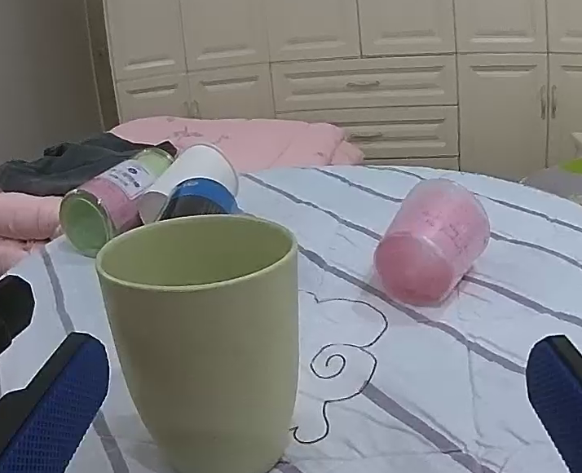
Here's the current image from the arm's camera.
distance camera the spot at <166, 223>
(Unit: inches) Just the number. 8.7
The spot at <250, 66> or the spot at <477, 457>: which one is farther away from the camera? spot at <250, 66>
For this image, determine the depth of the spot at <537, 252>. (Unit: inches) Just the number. 13.9
